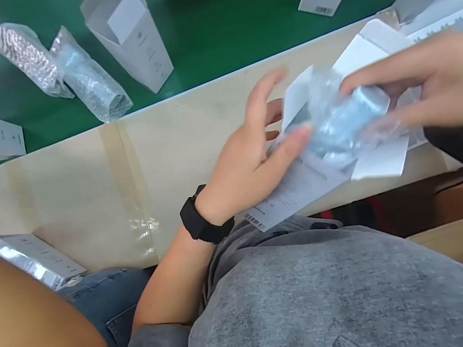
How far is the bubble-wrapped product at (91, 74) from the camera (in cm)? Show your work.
Opposite edges: (53, 41), (124, 115)
True size ≈ 21.8 cm
Size in the image = sqrt((124 - 53)^2 + (115 - 41)^2) = 103 px
Focal length ≈ 220 px
Depth = focal length * true size / size in the image = 220 * 21.8 / 103 = 46.6 cm
